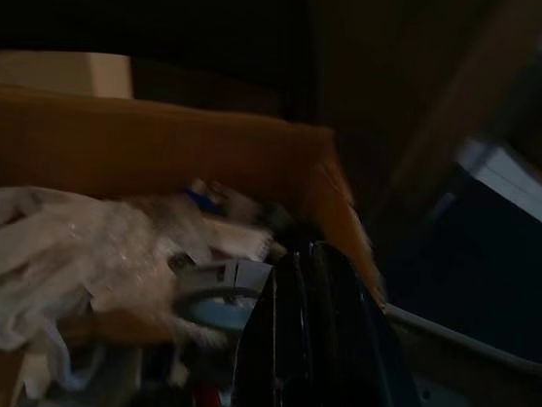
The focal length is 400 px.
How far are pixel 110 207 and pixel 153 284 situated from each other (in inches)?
3.75

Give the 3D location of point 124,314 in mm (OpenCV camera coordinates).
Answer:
(-132, 100, 359)

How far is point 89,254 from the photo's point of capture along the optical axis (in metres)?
0.370

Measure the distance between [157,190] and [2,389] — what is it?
23.9 cm

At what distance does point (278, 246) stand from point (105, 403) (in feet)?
0.699

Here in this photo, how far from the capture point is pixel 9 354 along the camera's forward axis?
1.225 feet

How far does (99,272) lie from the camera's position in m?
0.370

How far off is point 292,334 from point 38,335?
0.357 m

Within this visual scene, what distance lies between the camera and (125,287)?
0.360 meters

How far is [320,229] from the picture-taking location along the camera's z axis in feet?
1.420

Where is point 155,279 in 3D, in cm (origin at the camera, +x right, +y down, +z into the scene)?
(-10.0, 6.6, 34.4)

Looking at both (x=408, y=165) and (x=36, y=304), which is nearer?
(x=36, y=304)

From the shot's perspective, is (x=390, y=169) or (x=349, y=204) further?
(x=390, y=169)

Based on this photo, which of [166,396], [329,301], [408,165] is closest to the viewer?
[329,301]

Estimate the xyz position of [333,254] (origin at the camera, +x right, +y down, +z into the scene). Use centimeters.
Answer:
(1.5, 1.2, 9.5)

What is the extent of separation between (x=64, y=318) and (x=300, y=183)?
28.2cm

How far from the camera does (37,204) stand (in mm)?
447

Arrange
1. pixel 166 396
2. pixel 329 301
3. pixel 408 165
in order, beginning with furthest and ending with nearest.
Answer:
pixel 408 165 → pixel 166 396 → pixel 329 301

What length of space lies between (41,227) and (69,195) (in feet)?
0.240

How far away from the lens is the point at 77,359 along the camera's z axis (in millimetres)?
366

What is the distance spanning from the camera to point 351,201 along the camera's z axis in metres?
0.387

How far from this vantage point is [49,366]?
1.160 ft

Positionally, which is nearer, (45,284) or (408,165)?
(45,284)
